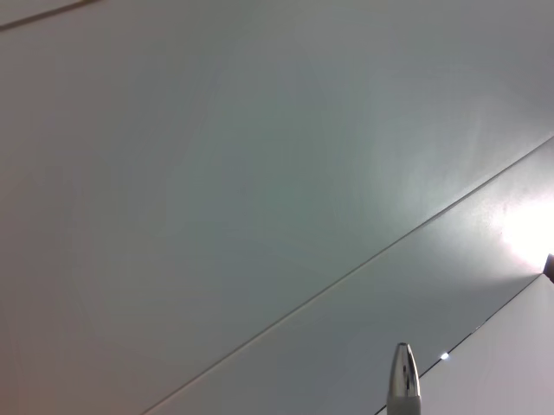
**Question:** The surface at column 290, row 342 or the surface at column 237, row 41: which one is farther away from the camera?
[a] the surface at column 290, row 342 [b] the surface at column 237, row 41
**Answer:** [a] the surface at column 290, row 342

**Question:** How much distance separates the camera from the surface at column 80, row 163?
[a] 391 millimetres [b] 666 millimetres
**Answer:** [a] 391 millimetres

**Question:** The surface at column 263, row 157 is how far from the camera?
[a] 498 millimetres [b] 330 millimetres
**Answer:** [a] 498 millimetres

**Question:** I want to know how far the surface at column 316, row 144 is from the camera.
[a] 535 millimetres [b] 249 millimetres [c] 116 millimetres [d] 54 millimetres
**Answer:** [a] 535 millimetres

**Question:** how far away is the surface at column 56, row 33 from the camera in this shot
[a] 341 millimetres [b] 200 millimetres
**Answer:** [a] 341 millimetres

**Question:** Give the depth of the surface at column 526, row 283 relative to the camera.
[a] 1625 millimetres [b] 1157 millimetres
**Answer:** [b] 1157 millimetres

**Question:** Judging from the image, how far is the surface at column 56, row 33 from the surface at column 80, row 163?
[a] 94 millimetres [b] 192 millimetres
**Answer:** [a] 94 millimetres

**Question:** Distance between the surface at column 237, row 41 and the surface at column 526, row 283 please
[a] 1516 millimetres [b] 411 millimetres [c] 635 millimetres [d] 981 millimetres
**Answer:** [d] 981 millimetres

